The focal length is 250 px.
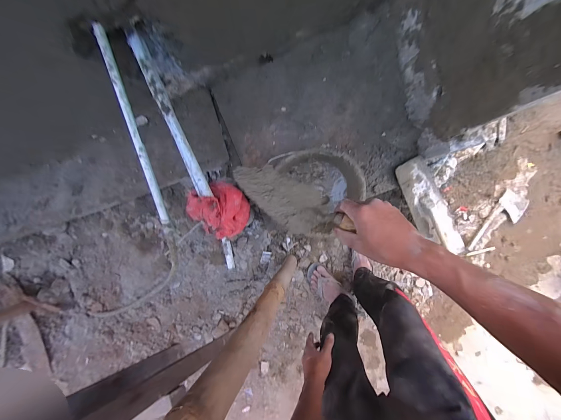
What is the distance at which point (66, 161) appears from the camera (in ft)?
3.223

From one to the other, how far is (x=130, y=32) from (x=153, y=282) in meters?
0.927

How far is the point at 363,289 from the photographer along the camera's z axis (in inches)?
36.77

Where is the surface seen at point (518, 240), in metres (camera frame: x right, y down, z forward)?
(1.030, 0.130, 1.096)

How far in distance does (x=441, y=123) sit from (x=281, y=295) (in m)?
0.703

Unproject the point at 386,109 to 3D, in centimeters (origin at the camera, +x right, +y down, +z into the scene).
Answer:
(38.8, -36.8, 92.5)

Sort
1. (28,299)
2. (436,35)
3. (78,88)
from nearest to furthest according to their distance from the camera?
(436,35), (78,88), (28,299)

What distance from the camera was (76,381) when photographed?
1.334 meters

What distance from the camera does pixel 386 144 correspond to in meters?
0.953

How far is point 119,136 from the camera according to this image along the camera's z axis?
100.6 cm

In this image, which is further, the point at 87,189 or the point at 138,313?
the point at 138,313

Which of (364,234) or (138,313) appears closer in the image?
(364,234)

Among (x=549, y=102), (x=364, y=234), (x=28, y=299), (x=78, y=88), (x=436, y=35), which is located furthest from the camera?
(x=28, y=299)

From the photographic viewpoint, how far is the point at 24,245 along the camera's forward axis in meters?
1.207

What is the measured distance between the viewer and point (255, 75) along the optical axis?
2.991ft

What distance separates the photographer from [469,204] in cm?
113.7

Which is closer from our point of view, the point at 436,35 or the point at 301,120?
the point at 436,35

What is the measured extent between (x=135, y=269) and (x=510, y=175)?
168.3 cm

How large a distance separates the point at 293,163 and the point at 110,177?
2.533ft

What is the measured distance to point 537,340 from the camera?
10.11 inches

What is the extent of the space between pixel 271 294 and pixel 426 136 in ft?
2.382

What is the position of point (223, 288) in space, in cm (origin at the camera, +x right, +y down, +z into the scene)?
(-25.4, 35.0, 112.5)

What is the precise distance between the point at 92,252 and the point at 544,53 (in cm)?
161.7
